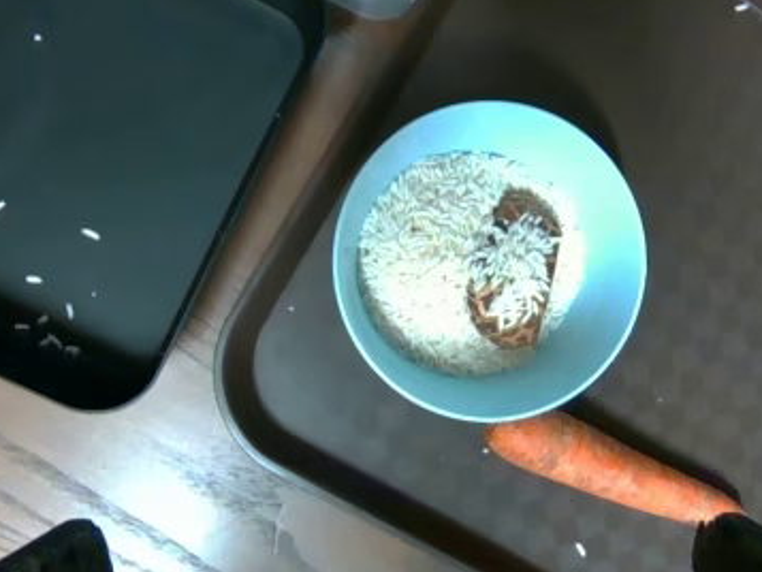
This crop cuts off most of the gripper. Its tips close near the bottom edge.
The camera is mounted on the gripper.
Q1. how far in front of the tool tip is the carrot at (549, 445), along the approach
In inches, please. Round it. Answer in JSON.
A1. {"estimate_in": 6}

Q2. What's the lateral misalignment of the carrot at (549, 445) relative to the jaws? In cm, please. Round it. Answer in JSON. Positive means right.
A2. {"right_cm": 6}

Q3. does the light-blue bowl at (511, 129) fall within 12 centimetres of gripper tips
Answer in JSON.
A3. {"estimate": false}

